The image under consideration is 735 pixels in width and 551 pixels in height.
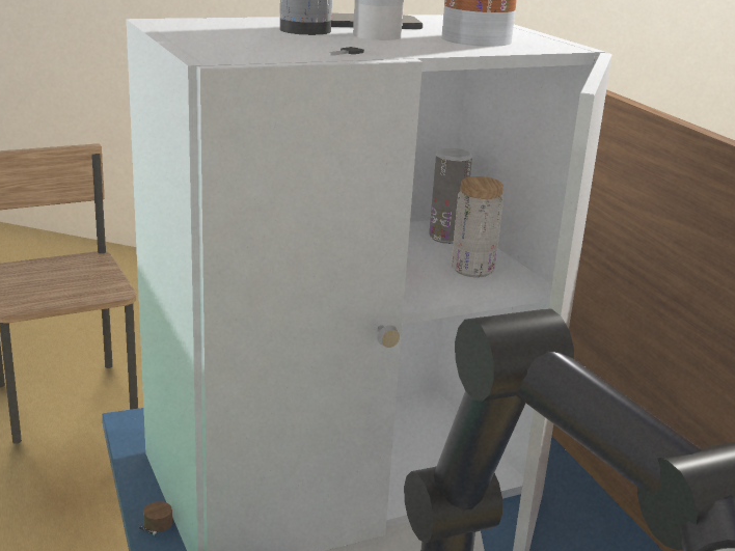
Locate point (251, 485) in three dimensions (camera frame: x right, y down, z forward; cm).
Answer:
(-14.3, 25.9, 116.3)

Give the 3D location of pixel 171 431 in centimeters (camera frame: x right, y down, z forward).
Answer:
(-25.8, 20.5, 124.0)

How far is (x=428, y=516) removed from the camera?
101.6cm

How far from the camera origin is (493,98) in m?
1.364

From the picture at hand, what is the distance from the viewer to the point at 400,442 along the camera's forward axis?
1.483m

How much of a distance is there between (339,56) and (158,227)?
31.8 cm

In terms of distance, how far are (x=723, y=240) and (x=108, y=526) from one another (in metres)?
2.051

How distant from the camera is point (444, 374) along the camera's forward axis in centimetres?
160.4

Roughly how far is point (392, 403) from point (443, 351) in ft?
1.319

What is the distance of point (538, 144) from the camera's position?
1.278 metres

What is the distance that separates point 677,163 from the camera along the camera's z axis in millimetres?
1250

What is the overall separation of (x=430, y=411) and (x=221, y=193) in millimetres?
706

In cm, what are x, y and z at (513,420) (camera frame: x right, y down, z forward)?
(14.3, 14.2, 92.3)

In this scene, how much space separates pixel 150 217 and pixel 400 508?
0.533 meters

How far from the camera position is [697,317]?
1.242m

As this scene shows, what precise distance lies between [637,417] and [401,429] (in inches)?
28.55

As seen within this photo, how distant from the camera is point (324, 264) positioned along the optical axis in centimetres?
108.4

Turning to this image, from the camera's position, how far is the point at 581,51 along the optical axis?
1150mm
